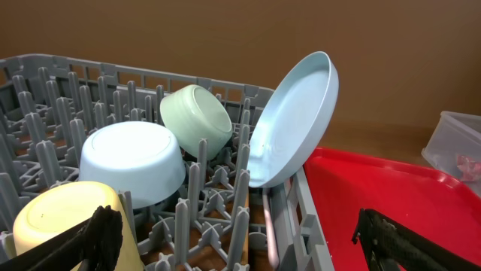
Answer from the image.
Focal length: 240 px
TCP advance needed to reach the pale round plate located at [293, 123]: 239mm
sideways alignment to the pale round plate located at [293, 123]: right by 72mm
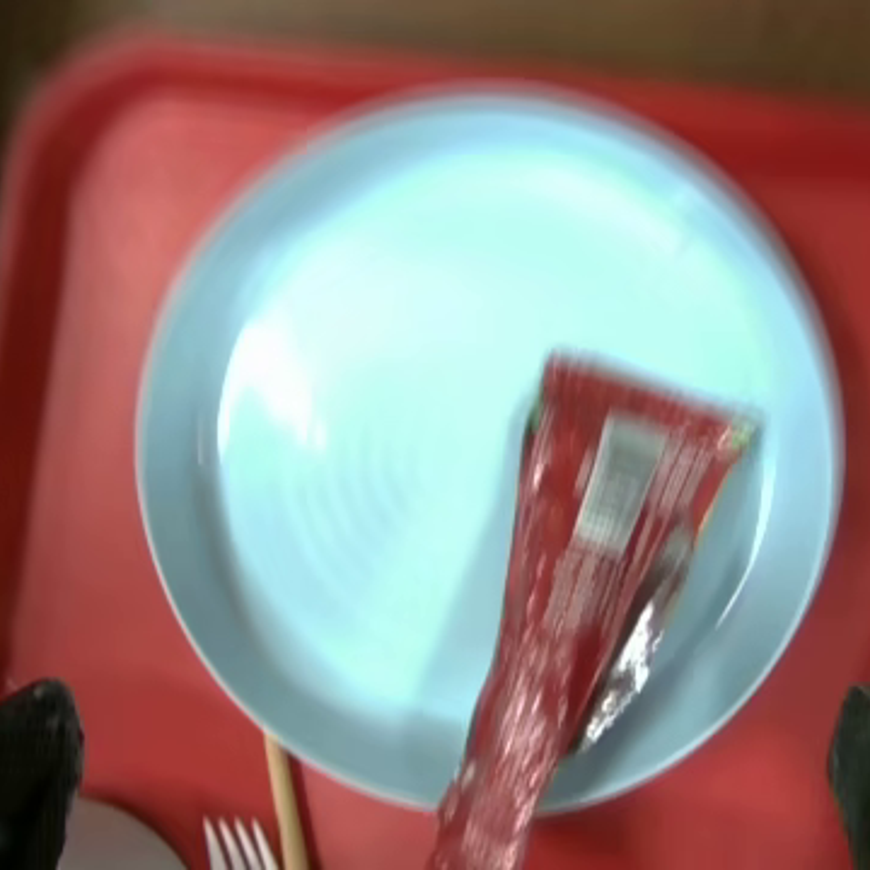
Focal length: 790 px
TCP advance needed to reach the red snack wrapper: 114mm
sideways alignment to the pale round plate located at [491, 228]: right by 9mm
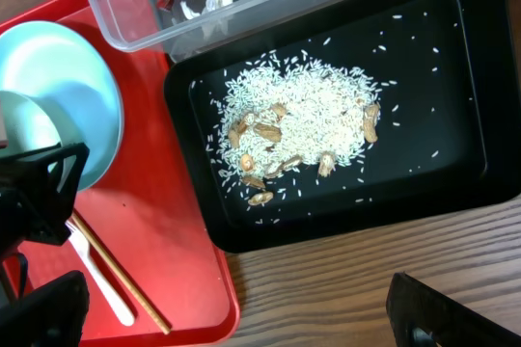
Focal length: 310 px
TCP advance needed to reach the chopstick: 241mm
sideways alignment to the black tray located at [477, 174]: right by 215mm
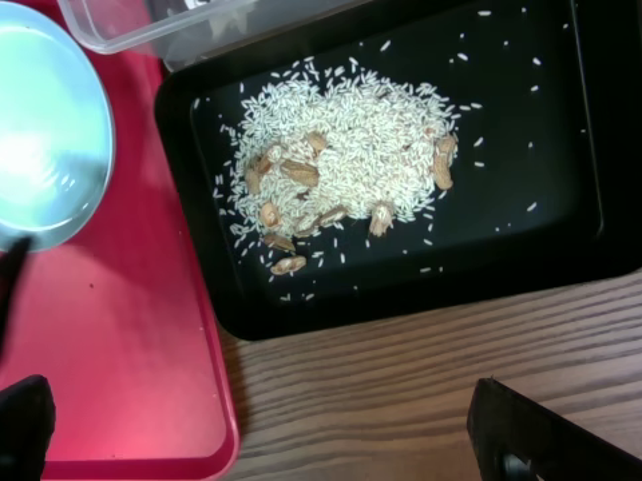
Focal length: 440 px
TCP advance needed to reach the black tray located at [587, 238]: 184mm
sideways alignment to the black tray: right by 211mm
